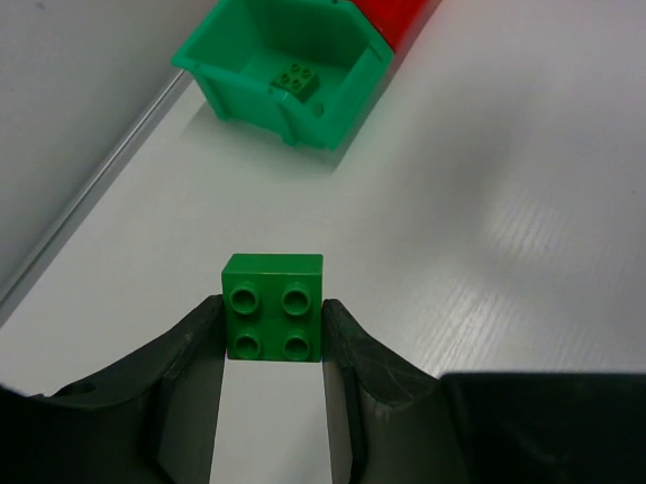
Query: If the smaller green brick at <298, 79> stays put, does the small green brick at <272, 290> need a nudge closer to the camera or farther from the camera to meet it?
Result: farther
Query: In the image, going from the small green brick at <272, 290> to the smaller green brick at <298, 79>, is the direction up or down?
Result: up
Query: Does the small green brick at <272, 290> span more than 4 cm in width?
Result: no
